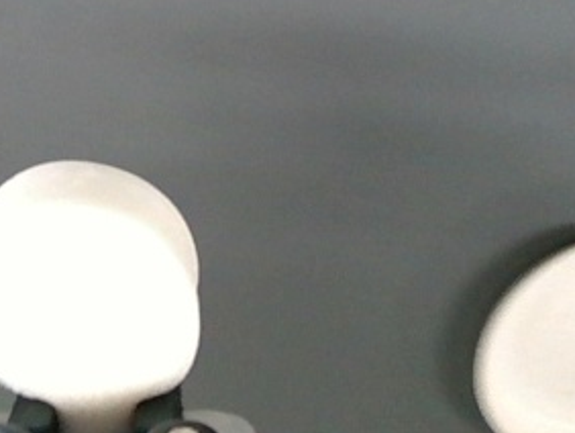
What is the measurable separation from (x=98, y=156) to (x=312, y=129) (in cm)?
13.8

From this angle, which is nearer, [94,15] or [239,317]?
[94,15]

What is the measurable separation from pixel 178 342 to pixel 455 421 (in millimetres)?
530

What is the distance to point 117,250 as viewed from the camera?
0.13 metres

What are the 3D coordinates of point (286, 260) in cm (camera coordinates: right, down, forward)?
(-0.2, 2.9, 55.1)

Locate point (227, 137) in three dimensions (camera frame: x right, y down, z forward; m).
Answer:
(-0.039, -0.050, 0.504)

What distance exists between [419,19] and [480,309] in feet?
0.71

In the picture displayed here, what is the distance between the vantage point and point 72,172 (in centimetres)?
14.3

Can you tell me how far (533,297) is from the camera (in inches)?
22.58

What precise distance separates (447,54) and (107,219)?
1.315 ft

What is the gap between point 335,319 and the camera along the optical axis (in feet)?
1.90

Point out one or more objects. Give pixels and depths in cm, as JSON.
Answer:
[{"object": "bun", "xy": [76, 282], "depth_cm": 13.1}]

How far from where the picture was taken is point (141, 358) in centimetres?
13.6

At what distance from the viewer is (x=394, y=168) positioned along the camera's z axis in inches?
20.85

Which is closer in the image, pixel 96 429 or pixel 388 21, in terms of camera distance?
pixel 96 429

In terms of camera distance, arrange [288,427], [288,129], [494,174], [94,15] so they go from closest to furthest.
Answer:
[94,15] < [288,129] < [494,174] < [288,427]

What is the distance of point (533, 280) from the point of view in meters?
0.56

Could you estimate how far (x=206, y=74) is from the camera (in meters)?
0.48
